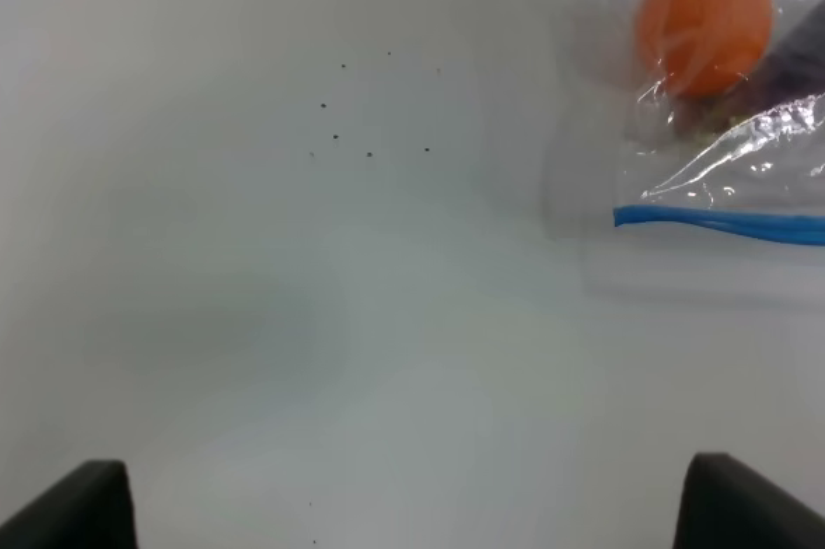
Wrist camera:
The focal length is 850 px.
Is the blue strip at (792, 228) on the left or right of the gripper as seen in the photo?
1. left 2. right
2. right
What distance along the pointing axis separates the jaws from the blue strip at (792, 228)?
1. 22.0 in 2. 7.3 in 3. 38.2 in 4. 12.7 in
4. 12.7 in
